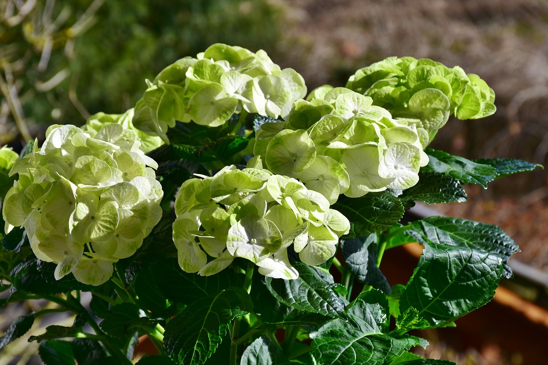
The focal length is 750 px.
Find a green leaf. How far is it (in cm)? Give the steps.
Position in the image: (467, 236)
Opposite edges: (411, 223), (519, 250)
Size in the image = sqrt((519 - 411)^2 + (250 - 223)^2) = 111 px
True size: about 9.0 cm
Distance = focal length * true size / size in the image = 750 * 9.0 / 111 = 60.8 cm
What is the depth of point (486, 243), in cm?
59.4
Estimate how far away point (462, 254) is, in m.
0.529
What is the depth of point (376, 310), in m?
0.523
